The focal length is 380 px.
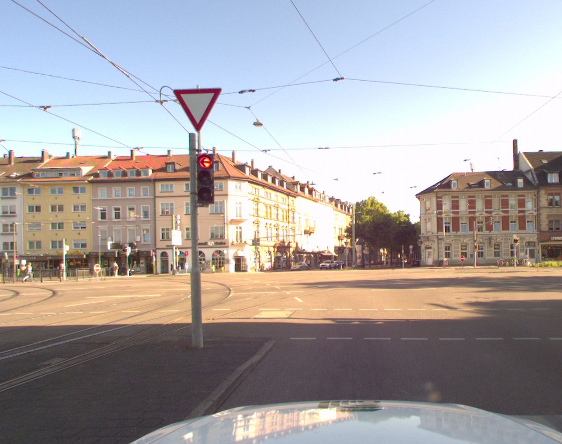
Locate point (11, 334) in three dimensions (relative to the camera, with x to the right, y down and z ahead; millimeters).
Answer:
(-5391, 2319, 8687)

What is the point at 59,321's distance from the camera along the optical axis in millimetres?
10272

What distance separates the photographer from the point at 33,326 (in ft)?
31.9

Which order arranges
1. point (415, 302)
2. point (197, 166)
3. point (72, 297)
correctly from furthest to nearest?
point (72, 297) > point (415, 302) > point (197, 166)

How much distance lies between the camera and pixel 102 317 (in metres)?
10.7

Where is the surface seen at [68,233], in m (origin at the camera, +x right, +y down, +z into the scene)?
(-31.67, 1.99, 64.84)

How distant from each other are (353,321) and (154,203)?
5807cm

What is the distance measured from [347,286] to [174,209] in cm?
4830

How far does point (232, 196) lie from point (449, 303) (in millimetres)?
51627

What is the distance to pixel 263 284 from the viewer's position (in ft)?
72.4

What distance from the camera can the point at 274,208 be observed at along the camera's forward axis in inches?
2758

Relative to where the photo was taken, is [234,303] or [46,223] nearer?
[234,303]

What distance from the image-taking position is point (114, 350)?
21.1 feet

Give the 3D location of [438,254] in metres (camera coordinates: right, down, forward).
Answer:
(23.80, 4.72, 53.99)

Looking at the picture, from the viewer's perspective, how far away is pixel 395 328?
7.52 meters

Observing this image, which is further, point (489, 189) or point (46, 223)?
point (46, 223)

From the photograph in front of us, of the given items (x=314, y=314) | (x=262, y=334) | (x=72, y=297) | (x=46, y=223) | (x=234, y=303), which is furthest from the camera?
(x=46, y=223)

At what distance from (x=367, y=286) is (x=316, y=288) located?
2482 mm

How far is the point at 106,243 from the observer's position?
209 ft

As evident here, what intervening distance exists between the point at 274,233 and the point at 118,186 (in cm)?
2509

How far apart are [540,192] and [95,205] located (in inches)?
2655

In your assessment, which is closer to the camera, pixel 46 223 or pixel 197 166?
pixel 197 166

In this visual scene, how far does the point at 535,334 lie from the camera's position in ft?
21.2
